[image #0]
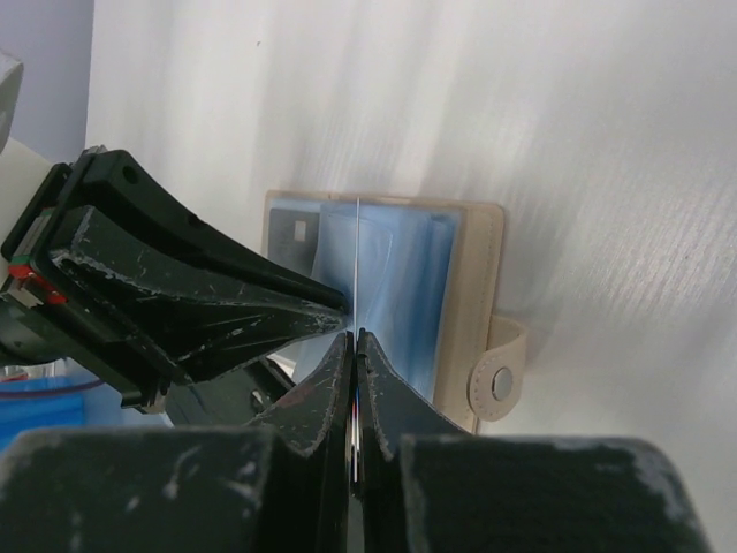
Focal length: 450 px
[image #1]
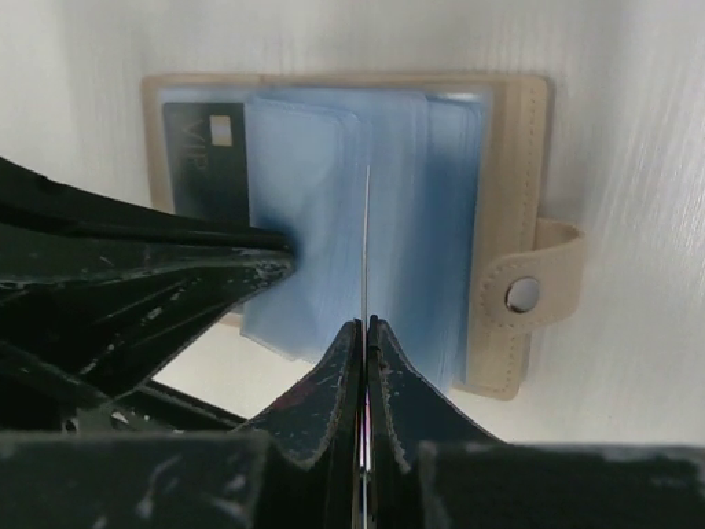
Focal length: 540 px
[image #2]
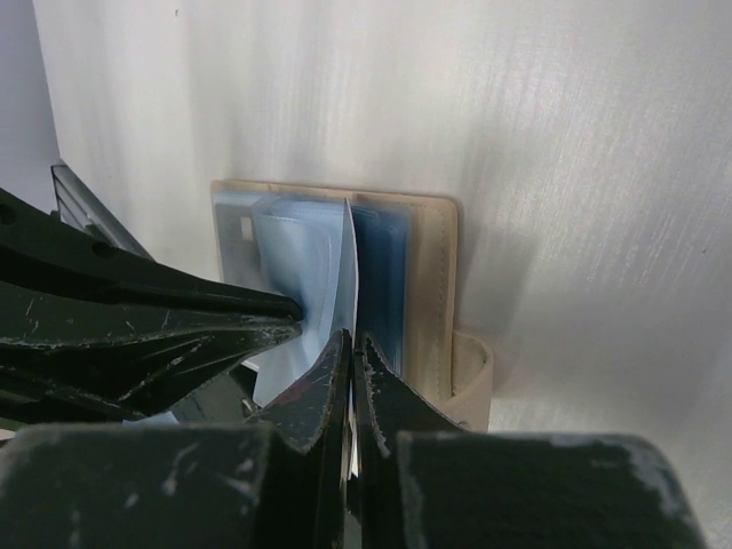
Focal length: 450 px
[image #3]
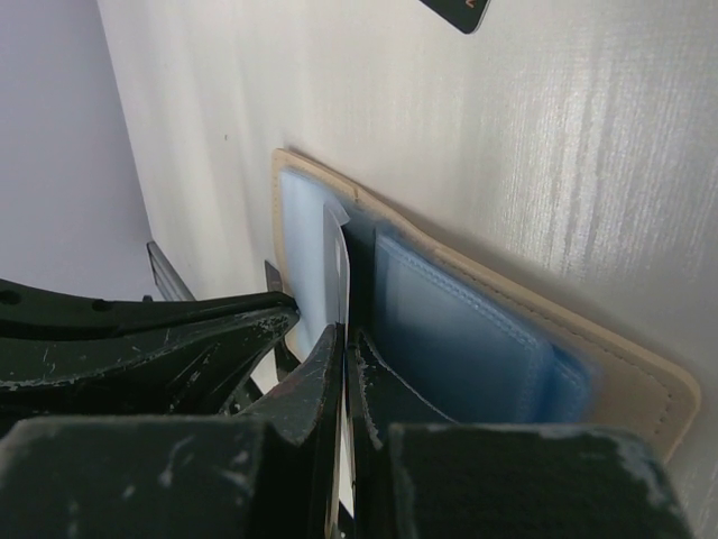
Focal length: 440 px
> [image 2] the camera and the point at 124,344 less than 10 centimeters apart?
nope
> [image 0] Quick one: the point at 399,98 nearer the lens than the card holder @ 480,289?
nope
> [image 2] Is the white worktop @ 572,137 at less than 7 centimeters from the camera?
nope
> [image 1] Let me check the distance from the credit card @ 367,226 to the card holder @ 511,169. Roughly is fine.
5 centimeters
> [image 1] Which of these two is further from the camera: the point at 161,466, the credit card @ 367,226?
the credit card @ 367,226
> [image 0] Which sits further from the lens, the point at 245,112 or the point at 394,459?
the point at 245,112
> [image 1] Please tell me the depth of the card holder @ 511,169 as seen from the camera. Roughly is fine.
16 centimeters
